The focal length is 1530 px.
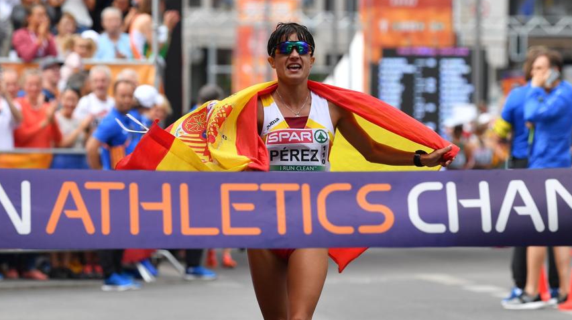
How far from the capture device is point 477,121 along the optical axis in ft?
93.6

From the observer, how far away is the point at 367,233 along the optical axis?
6.84 metres

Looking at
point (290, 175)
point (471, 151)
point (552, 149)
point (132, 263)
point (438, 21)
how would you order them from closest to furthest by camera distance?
point (290, 175) → point (552, 149) → point (132, 263) → point (471, 151) → point (438, 21)

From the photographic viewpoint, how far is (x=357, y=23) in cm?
5997

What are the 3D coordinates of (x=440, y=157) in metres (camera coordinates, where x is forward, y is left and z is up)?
(7.32, -0.74, 0.01)

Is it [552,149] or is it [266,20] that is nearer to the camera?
[552,149]

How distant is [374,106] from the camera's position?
24.0 ft

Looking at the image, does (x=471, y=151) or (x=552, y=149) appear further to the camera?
(x=471, y=151)

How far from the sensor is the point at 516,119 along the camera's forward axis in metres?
13.8

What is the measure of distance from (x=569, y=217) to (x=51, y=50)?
12.5m

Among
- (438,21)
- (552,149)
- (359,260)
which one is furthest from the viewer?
(438,21)

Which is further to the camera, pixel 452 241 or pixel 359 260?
pixel 359 260

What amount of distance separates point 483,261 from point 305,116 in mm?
14092

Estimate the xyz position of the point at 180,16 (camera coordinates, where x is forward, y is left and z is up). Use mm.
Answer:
(21581, 1494, 2023)

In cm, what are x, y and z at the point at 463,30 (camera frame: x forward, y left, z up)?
(6601, -760, 556)

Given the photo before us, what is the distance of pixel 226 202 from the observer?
682cm

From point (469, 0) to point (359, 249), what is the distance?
69.8 meters

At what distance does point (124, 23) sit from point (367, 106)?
12.9 meters

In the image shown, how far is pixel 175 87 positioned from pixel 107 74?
438 cm

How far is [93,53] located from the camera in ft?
61.1

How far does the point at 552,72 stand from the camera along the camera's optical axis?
13377 millimetres

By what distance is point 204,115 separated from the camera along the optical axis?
287 inches

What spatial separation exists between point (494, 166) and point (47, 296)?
13326 mm
